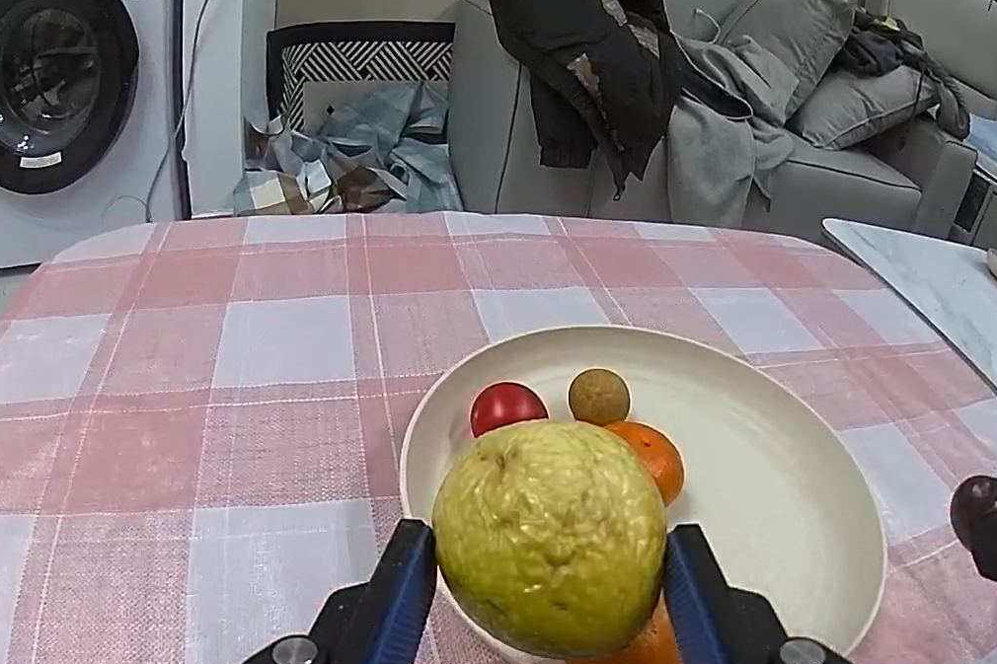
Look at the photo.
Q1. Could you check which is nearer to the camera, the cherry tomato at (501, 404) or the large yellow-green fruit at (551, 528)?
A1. Going with the large yellow-green fruit.

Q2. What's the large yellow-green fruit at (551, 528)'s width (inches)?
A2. About 1.7 inches, judging by the image.

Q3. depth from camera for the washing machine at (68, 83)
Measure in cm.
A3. 87.9 centimeters from the camera.

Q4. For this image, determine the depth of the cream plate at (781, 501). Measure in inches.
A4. Close to 10.2 inches.

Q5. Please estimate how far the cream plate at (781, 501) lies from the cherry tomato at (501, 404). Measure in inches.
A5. Estimated: 5.3 inches.

